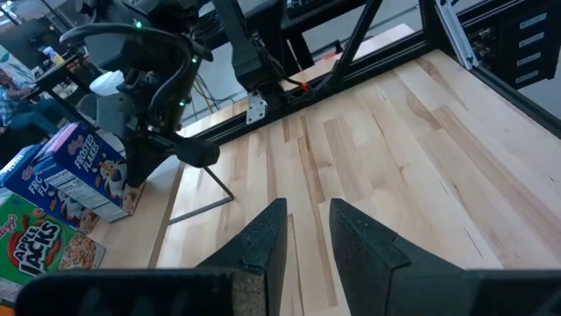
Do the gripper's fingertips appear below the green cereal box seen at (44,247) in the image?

No.

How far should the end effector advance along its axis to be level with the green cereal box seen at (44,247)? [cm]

Roughly 14.8 centimetres.

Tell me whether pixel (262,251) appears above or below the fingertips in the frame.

Below.

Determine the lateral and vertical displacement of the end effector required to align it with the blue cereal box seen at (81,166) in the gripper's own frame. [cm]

Left by 26.1 centimetres, down by 7.0 centimetres.

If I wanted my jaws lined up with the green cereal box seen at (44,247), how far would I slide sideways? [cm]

Left by 26.0 centimetres.

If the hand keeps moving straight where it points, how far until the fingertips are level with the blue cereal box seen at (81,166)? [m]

Roughly 0.227 metres.

